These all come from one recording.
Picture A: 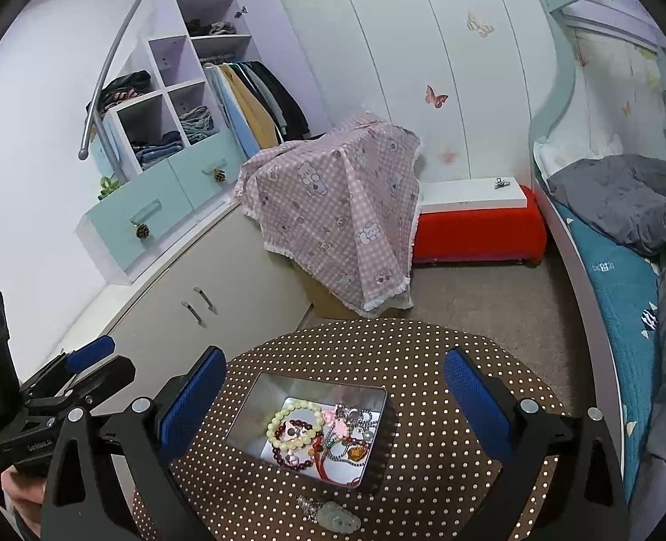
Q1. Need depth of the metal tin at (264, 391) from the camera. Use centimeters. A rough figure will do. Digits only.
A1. 27

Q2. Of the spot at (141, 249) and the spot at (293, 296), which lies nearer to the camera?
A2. spot at (141, 249)

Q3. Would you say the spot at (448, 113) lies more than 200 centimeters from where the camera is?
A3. No

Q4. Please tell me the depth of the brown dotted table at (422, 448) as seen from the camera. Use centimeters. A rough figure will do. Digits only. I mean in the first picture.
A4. 21

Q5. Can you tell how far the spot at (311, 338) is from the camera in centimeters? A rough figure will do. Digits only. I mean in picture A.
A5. 38

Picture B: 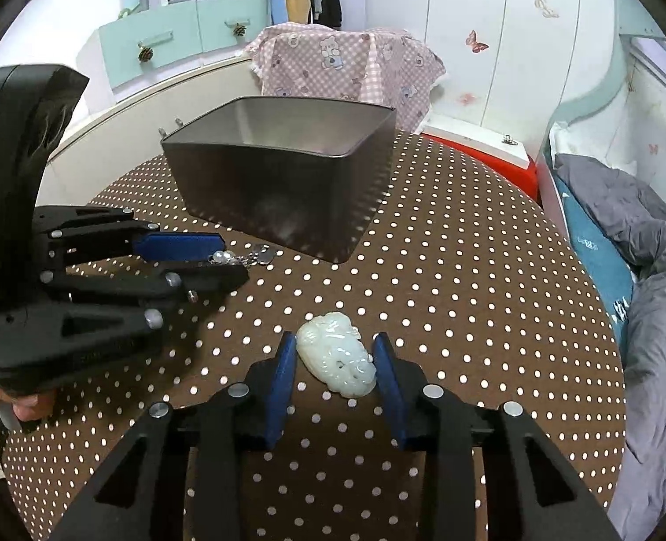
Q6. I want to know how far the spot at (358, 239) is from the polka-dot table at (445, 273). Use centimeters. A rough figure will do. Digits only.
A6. 6

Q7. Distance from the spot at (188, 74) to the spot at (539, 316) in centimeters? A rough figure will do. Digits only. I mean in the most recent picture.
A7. 99

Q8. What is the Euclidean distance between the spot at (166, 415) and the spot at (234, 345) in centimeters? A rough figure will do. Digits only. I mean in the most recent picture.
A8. 7

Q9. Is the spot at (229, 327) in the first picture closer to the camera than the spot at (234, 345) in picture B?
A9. No

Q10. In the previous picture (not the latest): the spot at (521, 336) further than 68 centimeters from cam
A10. Yes

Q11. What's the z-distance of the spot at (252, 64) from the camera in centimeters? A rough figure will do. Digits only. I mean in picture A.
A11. 107

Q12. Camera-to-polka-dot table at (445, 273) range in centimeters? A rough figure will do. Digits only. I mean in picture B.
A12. 15

